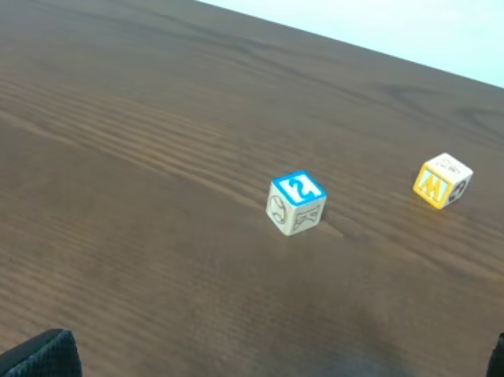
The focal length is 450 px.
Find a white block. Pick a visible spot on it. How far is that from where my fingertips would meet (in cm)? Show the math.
Where the fingertips would meet: at (276, 355), depth ~ 9.5 cm
White block: at (446, 175), depth ~ 35.2 cm
Ahead = object depth - fingertip depth = 35.2 - 9.5 = 25.7 cm
Right of the fingertips ~ 13.2 cm
Down from the fingertips ~ -5.1 cm
Total distance = sqrt(ahead**2 + right**2 + down**2) = sqrt(25.7**2 + 13.2**2 + (-5.1)**2) = 29.3 cm
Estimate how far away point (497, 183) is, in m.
0.407
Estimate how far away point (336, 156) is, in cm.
39.7
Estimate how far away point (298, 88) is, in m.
0.477
